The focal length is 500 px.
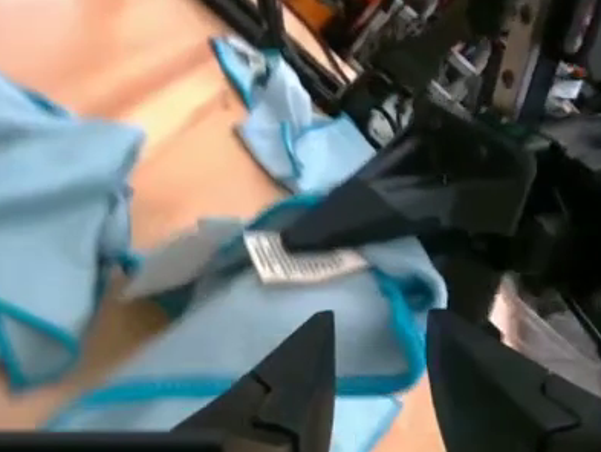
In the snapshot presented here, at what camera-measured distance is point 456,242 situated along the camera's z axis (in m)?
0.176

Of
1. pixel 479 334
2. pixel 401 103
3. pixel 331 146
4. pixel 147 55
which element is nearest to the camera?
pixel 479 334

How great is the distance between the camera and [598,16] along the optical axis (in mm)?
135

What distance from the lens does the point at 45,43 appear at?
18.09 inches

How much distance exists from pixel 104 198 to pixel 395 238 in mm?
244

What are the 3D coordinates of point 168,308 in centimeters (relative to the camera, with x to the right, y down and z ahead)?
(-9.5, 6.0, 36.1)

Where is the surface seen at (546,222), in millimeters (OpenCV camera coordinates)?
(86, -1, 168)

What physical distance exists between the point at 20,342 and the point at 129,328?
0.071 metres

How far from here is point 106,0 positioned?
0.550 metres

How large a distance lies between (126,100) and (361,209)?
384 millimetres

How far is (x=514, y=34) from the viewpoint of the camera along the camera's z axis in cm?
16.0

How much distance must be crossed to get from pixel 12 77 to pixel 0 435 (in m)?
0.452

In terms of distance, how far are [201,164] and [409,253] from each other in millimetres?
360

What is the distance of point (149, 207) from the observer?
417mm

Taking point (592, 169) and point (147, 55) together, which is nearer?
point (592, 169)

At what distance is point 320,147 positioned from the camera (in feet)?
1.944

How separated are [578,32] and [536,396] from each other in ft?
0.431

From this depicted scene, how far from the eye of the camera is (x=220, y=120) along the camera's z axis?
547mm

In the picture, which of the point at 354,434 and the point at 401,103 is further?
the point at 401,103

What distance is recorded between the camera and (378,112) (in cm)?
69.2

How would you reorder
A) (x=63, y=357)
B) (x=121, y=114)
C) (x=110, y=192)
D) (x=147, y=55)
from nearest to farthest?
(x=63, y=357) < (x=110, y=192) < (x=121, y=114) < (x=147, y=55)

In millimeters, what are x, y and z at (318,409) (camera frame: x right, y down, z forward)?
(3, 27, 71)
